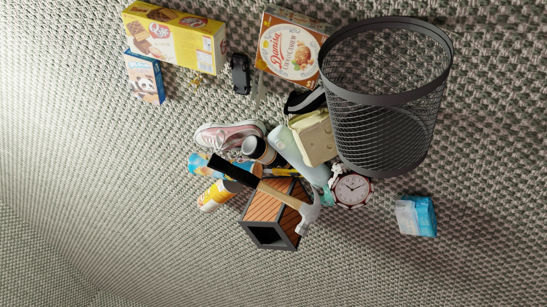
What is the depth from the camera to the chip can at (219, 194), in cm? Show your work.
Edges: (200, 209), (238, 182)
Real span parallel to the image plane ≈ 15.9 cm
Span in the image = √((238 - 200)² + (209 - 182)²) = 47 px
Focal length ≈ 390 px
Distance = focal length · real span / span in the image = 390 · 15.9 / 47 = 131.9 cm
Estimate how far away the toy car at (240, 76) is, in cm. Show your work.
Edges: (238, 52), (241, 94)
Real span parallel to the image plane ≈ 10.0 cm
Span in the image = √((241 - 238)² + (94 - 52)²) = 42 px
Distance = focal length · real span / span in the image = 390 · 10.0 / 42 = 92.9 cm
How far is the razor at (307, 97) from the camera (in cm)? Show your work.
Edges: (284, 106), (325, 96)
Real span parallel to the image plane ≈ 9.7 cm
Span in the image = √((325 - 284)² + (106 - 96)²) = 42 px
Distance = focal length · real span / span in the image = 390 · 9.7 / 42 = 90.1 cm
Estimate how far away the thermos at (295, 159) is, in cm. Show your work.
Edges: (272, 129), (327, 183)
Real span parallel to the image plane ≈ 20.3 cm
Span in the image = √((327 - 272)² + (183 - 129)²) = 77 px
Distance = focal length · real span / span in the image = 390 · 20.3 / 77 = 102.8 cm
